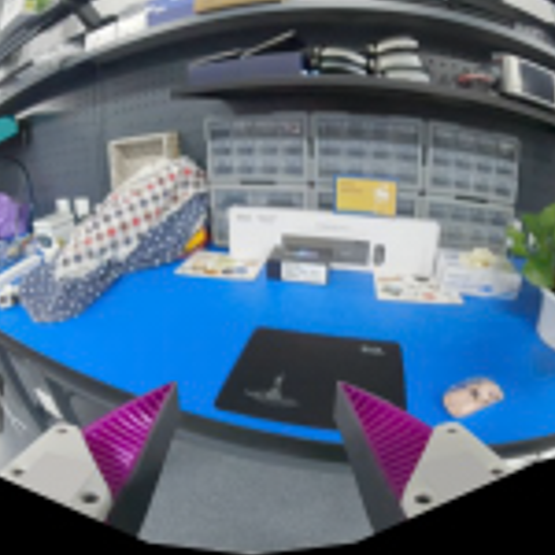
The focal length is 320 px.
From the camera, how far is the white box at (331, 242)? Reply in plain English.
From the lens, the white box at (331, 242) is about 79 centimeters away.
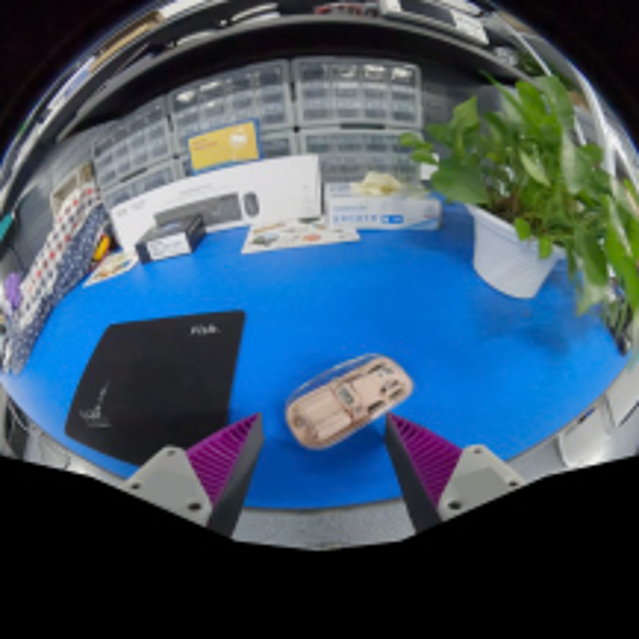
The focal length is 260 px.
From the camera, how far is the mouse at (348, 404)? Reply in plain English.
From the lens, the mouse at (348, 404) is about 20 centimeters away.
